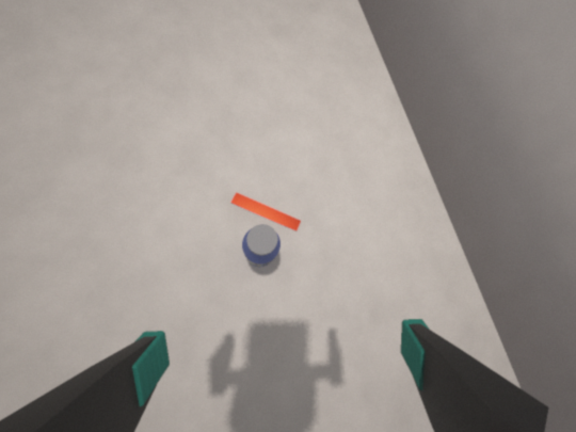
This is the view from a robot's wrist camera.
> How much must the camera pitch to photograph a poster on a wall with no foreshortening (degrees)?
75
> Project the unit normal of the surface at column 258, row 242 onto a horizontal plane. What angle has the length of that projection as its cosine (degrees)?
90
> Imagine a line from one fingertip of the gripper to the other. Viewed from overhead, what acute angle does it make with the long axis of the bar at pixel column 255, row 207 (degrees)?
24
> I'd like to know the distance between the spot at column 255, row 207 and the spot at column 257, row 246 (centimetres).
14.5
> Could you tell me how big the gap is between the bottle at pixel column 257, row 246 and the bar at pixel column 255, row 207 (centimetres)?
2.8
